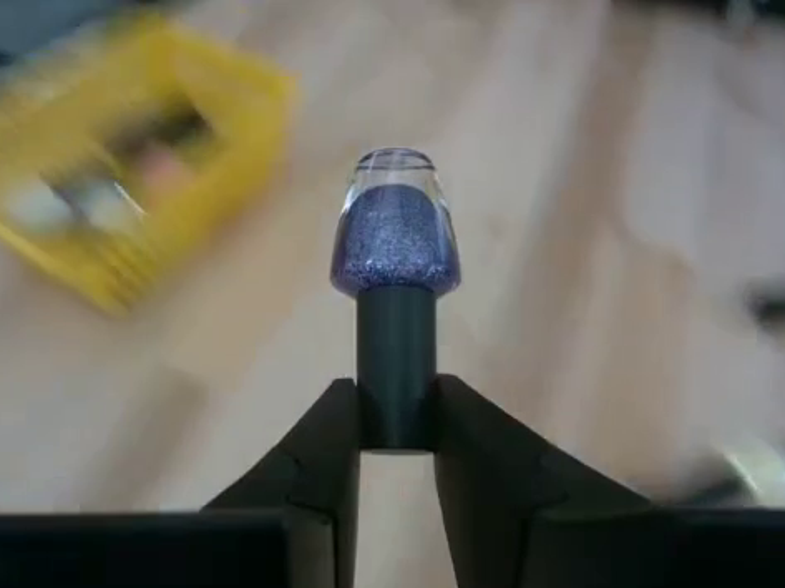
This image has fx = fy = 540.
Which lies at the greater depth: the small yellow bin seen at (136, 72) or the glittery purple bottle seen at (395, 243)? small yellow bin
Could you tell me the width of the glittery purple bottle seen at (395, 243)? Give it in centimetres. 2.4
